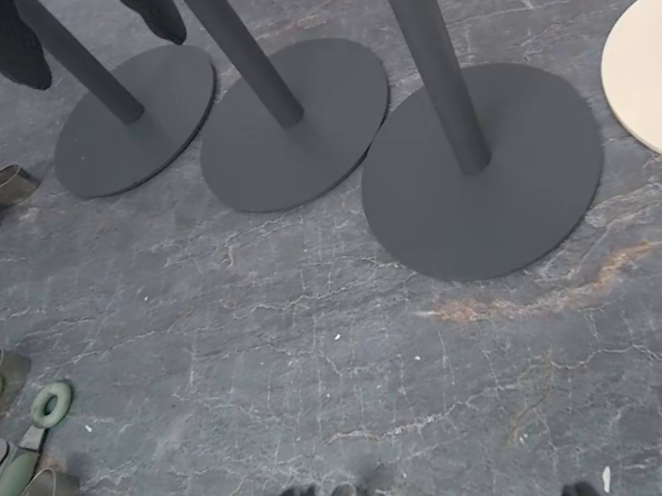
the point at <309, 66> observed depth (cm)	41.9
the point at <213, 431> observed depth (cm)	32.1
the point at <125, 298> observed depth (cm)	39.3
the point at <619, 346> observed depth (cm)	24.4
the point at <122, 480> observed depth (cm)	33.3
